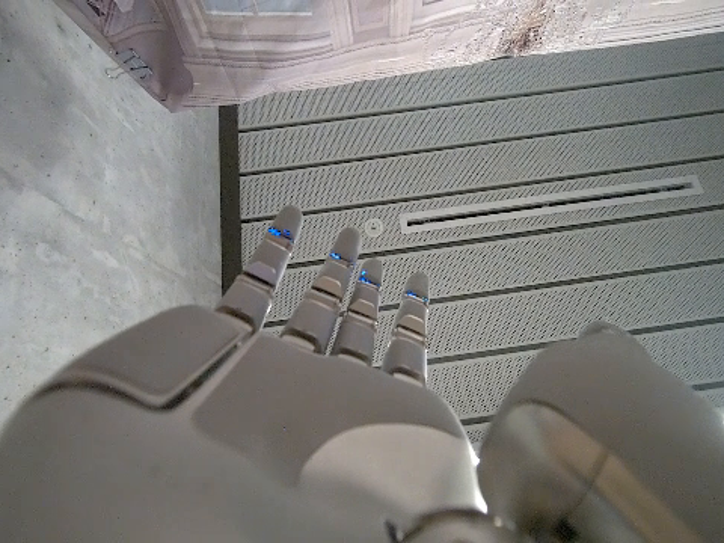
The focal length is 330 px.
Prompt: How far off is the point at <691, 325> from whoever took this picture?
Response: 121.1 cm

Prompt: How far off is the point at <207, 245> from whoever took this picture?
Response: 123.0 cm

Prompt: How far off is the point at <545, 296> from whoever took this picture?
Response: 125.3 cm

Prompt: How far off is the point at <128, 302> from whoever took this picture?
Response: 77.2 cm

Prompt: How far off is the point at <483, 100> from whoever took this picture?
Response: 151.1 cm

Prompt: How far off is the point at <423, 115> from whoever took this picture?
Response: 149.4 cm

